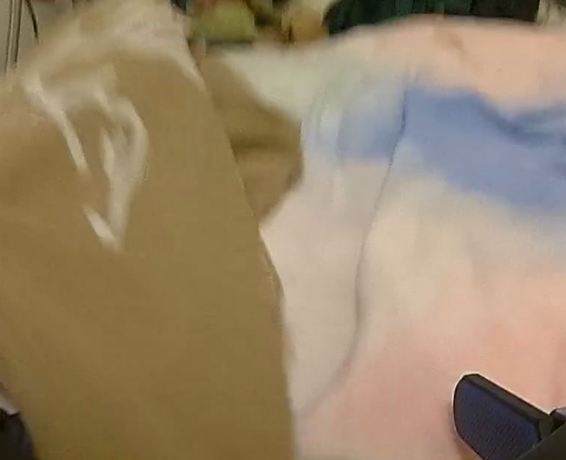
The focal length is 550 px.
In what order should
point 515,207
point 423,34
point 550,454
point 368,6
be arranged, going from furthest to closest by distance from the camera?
point 368,6 → point 423,34 → point 515,207 → point 550,454

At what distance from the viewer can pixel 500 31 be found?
47.1cm

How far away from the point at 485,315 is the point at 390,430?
0.069 meters

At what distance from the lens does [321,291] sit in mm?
222

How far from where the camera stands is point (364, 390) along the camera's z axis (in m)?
0.175

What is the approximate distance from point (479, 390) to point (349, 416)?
0.056m

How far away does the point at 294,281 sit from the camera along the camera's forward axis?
229mm

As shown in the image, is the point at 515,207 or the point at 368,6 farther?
the point at 368,6

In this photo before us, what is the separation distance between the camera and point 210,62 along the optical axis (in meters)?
0.330

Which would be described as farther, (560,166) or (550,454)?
(560,166)

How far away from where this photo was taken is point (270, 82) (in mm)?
401

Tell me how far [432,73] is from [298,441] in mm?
326

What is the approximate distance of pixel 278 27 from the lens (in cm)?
108.4

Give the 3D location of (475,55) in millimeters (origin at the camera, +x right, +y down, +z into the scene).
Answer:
(161, -148, 430)

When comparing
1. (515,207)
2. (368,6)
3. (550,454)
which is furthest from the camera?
(368,6)

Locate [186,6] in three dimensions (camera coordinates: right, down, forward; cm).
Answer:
(-23.3, -54.6, 125.9)

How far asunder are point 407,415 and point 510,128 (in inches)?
9.19

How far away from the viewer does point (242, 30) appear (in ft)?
3.765

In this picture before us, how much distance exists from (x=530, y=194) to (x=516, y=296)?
83 mm

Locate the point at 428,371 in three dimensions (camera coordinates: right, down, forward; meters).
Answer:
(0.050, 0.048, 0.181)

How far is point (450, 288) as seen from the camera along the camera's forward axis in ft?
0.710

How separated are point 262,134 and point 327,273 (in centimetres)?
8.5
